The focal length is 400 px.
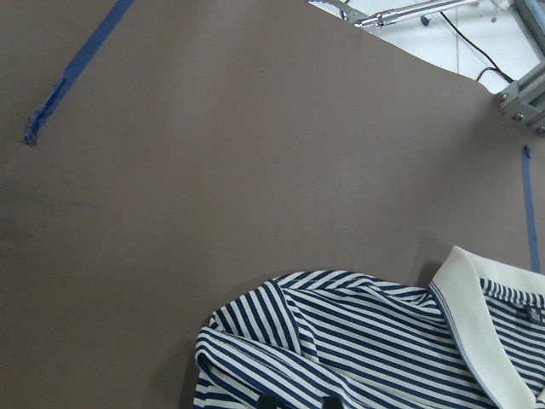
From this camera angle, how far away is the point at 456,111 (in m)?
0.389

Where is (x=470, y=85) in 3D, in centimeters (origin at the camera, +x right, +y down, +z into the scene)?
(20.8, -12.8, 41.7)

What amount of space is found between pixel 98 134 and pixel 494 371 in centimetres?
30.0

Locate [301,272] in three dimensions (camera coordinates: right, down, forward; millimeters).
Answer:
(19, 42, 257)

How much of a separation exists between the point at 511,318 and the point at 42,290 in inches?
12.39

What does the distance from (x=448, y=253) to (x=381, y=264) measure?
0.212 feet

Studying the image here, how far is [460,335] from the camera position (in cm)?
26.6

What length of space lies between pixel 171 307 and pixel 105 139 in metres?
0.115

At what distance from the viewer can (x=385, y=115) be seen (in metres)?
0.352

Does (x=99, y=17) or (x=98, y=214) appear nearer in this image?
(x=98, y=214)

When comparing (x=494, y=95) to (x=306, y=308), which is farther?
(x=494, y=95)

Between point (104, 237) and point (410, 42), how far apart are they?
56.6 centimetres

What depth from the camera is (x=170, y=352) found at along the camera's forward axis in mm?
211

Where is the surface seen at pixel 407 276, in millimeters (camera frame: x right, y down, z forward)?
(96, 50, 284)

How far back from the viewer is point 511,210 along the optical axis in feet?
1.159

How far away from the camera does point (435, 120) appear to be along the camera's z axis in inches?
14.66

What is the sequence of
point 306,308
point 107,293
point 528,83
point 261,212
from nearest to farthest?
point 107,293, point 306,308, point 261,212, point 528,83

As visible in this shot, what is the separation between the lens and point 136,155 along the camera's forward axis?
0.832ft

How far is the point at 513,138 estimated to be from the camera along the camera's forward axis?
40.2 cm

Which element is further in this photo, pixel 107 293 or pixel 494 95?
pixel 494 95

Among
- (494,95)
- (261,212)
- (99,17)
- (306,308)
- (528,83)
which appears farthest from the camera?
(494,95)

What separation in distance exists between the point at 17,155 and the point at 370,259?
0.232m

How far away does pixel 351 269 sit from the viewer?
0.889ft
